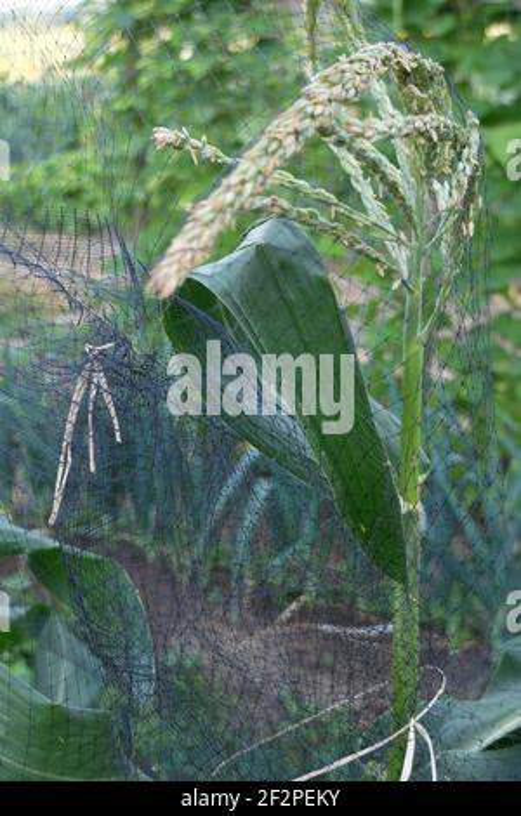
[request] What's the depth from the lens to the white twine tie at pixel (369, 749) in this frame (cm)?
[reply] Estimated at 136.0 centimeters.
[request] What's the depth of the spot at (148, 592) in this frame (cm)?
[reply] Estimated at 152.6 centimeters.
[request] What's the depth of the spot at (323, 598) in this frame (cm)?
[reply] Estimated at 149.8 centimeters.
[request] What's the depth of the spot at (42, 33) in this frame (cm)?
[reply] Estimated at 162.1 centimeters.
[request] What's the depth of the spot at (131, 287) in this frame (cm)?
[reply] Estimated at 146.8 centimeters.
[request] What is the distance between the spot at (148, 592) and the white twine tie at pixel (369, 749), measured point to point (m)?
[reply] About 0.253 meters.
